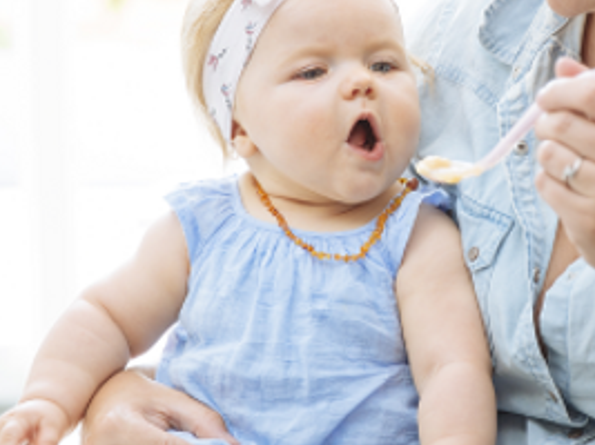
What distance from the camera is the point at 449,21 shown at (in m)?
1.55

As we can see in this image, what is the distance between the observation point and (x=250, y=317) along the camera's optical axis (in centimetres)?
142

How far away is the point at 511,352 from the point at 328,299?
198mm

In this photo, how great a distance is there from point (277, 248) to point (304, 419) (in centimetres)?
19

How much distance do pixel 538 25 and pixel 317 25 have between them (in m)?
0.23

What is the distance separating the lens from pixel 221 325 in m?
1.44

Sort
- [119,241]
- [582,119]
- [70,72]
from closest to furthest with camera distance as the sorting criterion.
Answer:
[582,119] < [70,72] < [119,241]

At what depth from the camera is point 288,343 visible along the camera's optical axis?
1396mm

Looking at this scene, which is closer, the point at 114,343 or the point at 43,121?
the point at 114,343

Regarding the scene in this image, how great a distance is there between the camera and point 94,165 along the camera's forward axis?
712 centimetres

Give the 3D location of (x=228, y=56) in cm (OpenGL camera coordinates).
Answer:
(-7, 18, -150)

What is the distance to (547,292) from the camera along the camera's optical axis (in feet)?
4.27

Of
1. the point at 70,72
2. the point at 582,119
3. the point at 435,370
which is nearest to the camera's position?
the point at 582,119

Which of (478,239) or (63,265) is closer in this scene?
(478,239)

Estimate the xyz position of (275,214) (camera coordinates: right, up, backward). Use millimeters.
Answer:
(-23, 9, -1497)

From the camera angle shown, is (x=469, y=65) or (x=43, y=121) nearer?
(x=469, y=65)

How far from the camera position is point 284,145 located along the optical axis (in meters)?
1.43

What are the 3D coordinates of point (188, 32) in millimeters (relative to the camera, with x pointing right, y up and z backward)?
(-120, 211, -1565)

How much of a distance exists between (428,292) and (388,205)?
5.0 inches

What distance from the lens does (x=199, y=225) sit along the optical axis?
152 cm

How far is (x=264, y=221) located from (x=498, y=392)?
1.01 ft

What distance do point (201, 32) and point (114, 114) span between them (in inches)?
224

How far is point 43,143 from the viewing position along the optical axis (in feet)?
11.7
